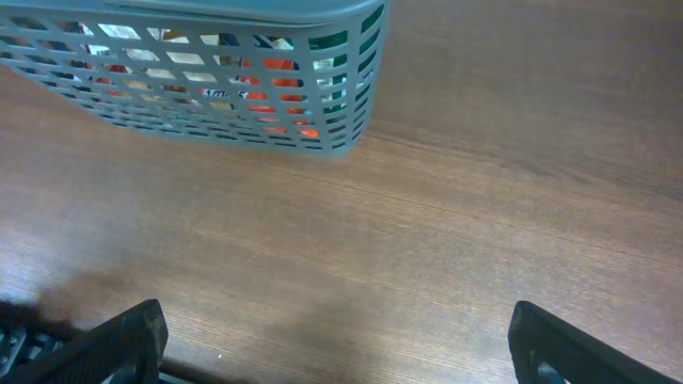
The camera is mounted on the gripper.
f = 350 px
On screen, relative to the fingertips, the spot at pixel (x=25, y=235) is higher.
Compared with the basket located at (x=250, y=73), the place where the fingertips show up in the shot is lower.
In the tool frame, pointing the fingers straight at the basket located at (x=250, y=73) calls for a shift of 6.7 centimeters to the left and 4.4 centimeters up.
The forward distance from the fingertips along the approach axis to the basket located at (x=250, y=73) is 19.9 centimeters.
